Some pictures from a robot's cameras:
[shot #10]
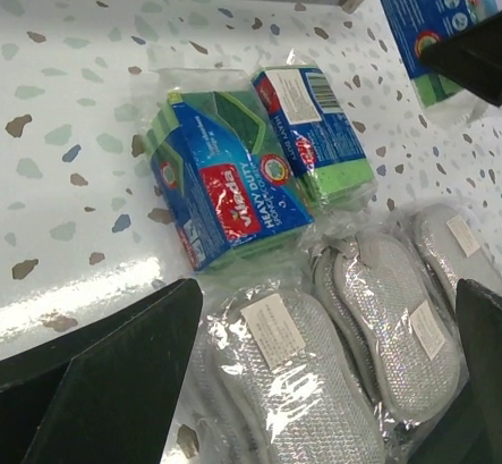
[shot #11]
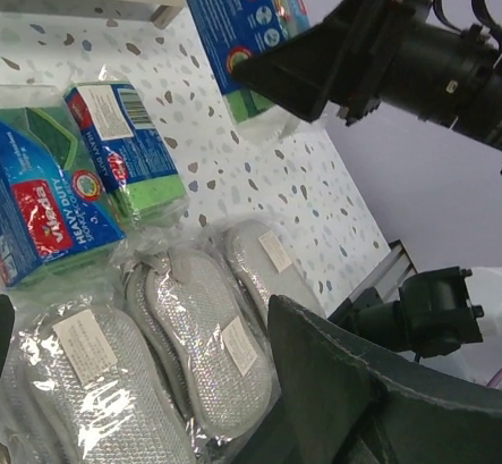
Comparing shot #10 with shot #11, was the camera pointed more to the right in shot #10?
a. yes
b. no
b
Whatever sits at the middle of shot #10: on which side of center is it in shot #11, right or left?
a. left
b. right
a
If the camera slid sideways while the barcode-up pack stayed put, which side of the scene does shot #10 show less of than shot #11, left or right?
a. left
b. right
b
